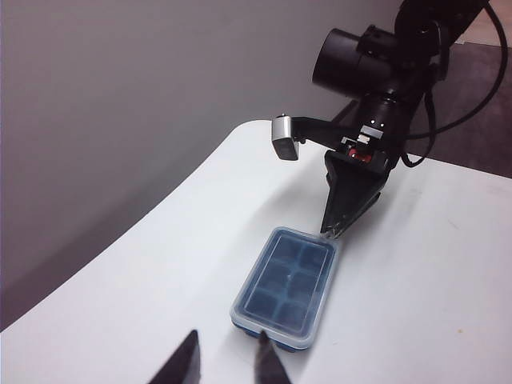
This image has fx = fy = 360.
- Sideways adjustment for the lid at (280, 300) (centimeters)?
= 2.2 right
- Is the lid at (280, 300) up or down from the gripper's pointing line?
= down
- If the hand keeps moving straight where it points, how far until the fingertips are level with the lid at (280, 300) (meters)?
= 0.159
